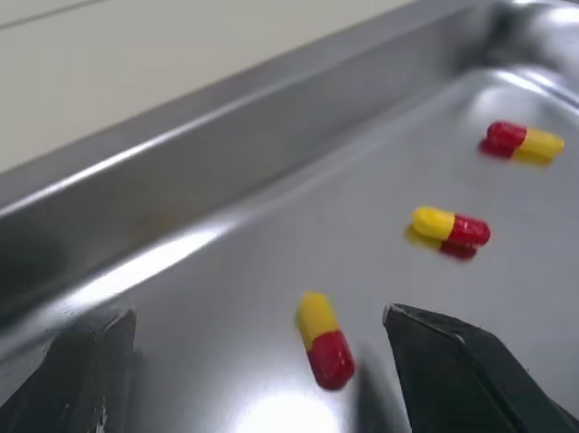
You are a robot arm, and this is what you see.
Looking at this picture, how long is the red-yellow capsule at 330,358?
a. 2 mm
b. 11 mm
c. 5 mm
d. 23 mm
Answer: d. 23 mm
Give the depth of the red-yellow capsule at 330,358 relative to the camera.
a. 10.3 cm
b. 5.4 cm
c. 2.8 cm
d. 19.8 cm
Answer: a. 10.3 cm
